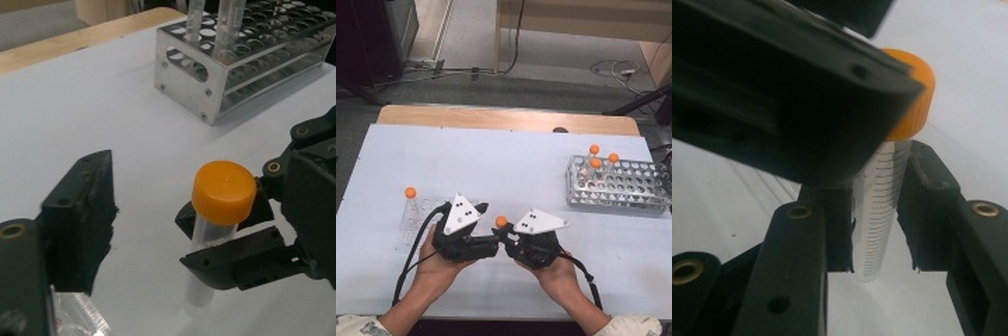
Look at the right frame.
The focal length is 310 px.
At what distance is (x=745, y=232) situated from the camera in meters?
0.19

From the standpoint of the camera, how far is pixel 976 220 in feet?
0.22

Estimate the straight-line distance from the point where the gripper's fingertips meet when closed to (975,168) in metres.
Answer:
0.13

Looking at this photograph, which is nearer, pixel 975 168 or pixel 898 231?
pixel 898 231

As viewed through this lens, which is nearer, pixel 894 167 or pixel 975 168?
pixel 894 167

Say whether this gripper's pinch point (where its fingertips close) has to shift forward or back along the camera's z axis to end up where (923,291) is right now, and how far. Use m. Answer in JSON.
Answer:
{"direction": "forward", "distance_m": 0.052}

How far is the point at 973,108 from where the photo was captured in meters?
0.25

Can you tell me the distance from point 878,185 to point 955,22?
32.6cm

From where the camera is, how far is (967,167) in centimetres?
21.4

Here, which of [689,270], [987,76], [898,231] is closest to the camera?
[689,270]

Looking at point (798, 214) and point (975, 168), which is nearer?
point (798, 214)

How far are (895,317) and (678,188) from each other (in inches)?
6.37

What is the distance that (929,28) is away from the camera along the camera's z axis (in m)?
0.33

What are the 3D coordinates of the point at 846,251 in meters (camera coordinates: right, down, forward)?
(0.002, 0.022, 0.079)

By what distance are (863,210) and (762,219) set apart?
11.8 centimetres

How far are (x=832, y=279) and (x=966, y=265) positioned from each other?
0.11 metres

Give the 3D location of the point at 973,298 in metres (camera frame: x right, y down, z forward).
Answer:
(0.030, 0.030, 0.067)

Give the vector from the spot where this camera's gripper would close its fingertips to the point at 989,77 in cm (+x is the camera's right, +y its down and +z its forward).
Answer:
(12.5, -9.0, 16.4)

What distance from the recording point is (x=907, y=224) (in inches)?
3.46

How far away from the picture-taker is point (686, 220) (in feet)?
0.64

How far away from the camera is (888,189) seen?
0.287 feet

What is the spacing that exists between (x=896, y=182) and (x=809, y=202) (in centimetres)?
2.6

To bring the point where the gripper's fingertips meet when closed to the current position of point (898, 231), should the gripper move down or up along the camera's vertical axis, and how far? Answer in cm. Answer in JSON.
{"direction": "down", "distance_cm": 3.3}

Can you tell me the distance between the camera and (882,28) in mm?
334

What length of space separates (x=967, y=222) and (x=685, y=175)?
203 millimetres

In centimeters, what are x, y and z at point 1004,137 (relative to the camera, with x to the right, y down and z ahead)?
(12.7, -2.3, 22.9)

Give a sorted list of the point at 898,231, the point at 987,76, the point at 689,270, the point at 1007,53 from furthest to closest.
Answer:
the point at 1007,53, the point at 987,76, the point at 898,231, the point at 689,270
